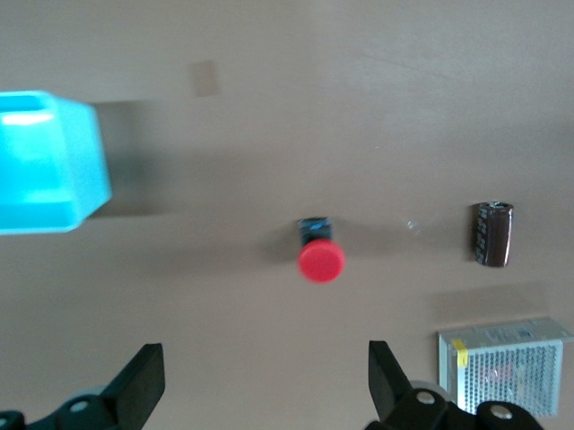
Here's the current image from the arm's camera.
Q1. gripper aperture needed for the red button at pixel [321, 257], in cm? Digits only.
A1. 3.9

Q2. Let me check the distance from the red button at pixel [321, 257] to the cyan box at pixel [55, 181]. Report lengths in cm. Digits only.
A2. 27.3

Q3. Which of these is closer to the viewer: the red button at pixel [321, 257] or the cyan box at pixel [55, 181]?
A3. red button

